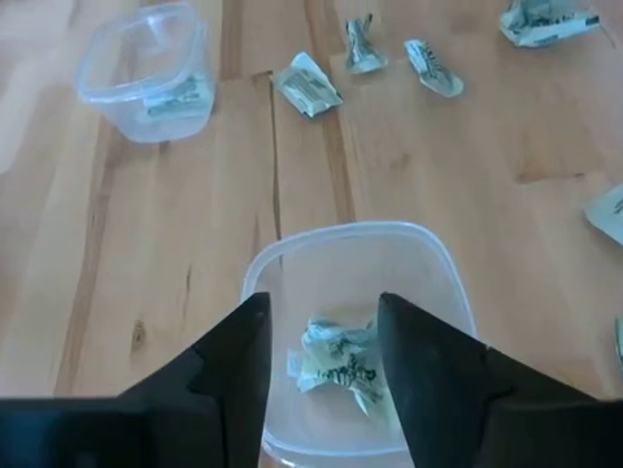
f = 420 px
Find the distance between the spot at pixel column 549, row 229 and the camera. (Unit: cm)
21.6cm

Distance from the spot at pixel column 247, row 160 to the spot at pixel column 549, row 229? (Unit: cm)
18.0cm

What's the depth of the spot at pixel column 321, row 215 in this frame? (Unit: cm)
24.7cm

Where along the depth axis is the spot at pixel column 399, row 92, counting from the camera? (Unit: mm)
284mm

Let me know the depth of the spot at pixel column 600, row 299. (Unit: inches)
7.6in

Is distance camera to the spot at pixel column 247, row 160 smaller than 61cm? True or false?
true

